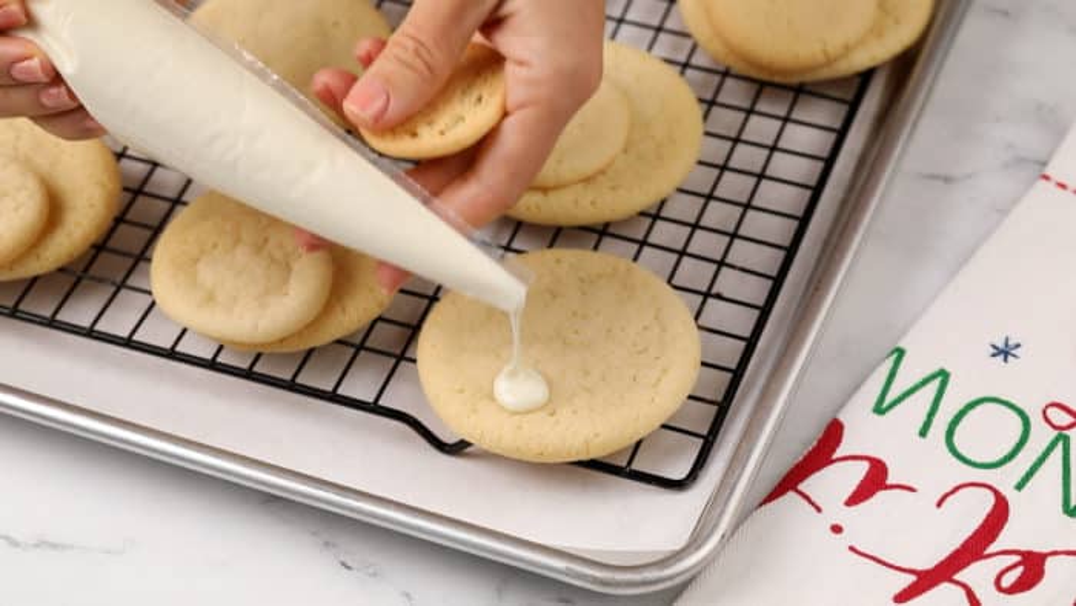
the spot at pixel (17,242) to the round sugar cookie at pixel (575,351) dist (m) = 0.181
range to the round sugar cookie at pixel (575,351) (m) = 0.719
camera-to-spot at pixel (99,305) distance (m) = 0.776
distance camera to the spot at pixel (156,369) (m) = 0.753
Euclidean distance the spot at pixel (156,369) to the spot at pixel (99,305) (m) = 0.038
depth to the spot at pixel (880,408) (m) = 0.723
depth to the spot at pixel (17,242) (m) = 0.748
